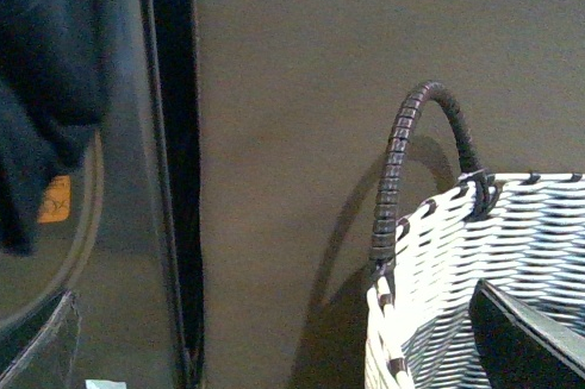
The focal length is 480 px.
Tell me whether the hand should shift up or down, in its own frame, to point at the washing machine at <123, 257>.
Down.
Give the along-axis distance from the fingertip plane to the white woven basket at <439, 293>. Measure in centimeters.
15.9 cm.
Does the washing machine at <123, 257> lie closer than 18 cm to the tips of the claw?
No.
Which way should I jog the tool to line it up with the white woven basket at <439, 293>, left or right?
Right.
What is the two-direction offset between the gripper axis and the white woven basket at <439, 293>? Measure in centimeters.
Right: 13.3 cm, then down: 14.4 cm.
